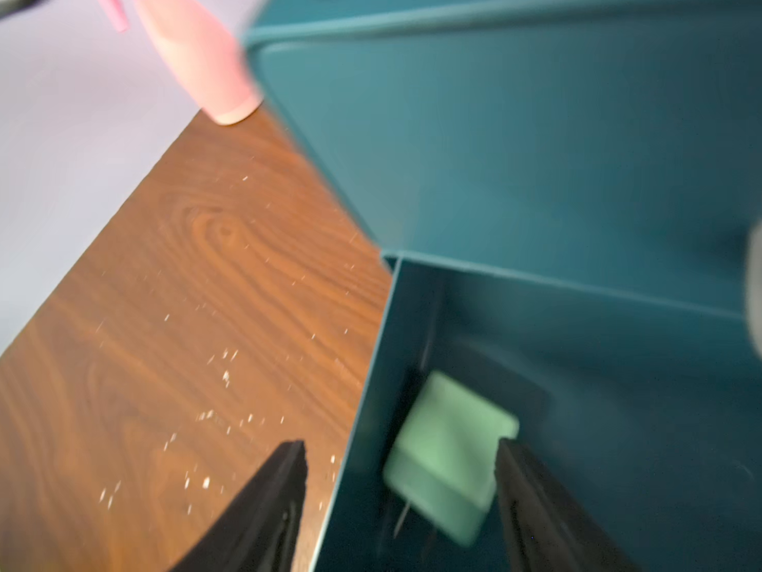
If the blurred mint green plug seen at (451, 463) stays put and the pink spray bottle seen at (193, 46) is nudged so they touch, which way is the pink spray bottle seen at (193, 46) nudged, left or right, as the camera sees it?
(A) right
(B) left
A
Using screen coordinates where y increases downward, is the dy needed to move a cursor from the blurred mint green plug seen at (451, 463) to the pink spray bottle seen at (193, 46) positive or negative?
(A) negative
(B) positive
A
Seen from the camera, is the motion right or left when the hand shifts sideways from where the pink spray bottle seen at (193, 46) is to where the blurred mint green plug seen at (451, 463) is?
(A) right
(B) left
A
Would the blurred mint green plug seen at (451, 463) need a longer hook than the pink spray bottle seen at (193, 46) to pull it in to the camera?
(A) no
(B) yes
A
